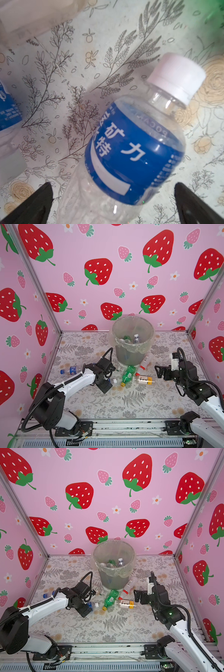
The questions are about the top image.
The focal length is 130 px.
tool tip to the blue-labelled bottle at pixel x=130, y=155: 42 millimeters
